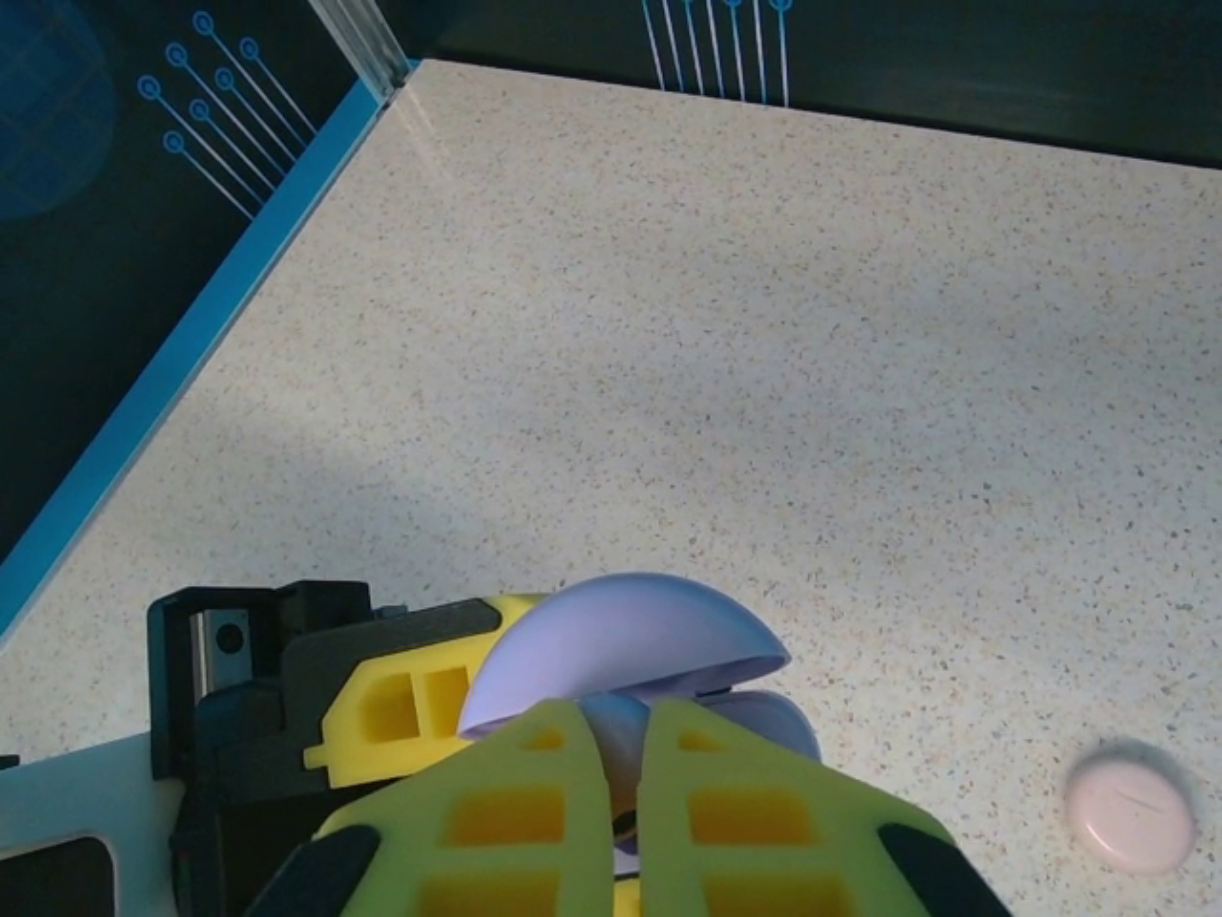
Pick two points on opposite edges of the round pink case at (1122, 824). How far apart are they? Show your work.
Actual size: about 4.6 cm
Edges: (1098, 856), (1161, 777)
Size in the image = sqrt((1161 - 1098)^2 + (856 - 777)^2) = 101 px
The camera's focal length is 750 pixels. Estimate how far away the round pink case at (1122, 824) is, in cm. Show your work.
Depth = focal length * actual size / size in the image = 750 * 4.6 / 101 = 34.2 cm
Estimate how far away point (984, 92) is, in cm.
49.7
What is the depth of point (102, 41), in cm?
56.5
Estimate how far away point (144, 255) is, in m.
0.642
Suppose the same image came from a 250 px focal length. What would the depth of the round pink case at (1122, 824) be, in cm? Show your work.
Depth = focal length * actual size / size in the image = 250 * 4.6 / 101 = 11.4 cm
